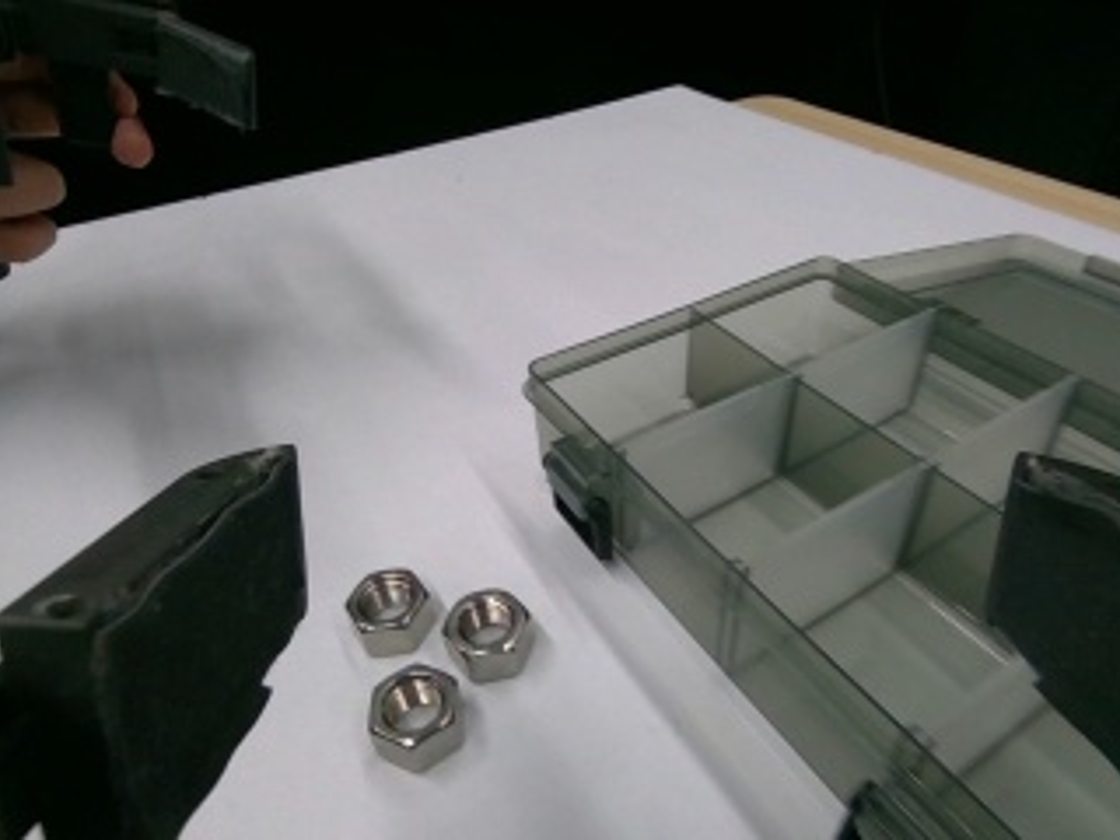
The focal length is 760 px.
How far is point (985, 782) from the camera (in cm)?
16.7
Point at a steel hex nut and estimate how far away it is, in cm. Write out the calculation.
Position in the image: (393, 603)
Edge pixels: (375, 576), (411, 648)
Size in pixels = sqrt((411 - 375)^2 + (648 - 576)^2) = 80 px
True size ≈ 2.3 cm
Depth = focal length * true size / size in pixels = 760 * 2.3 / 80 = 21.8 cm
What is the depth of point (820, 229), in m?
0.399
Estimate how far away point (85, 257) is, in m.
0.435
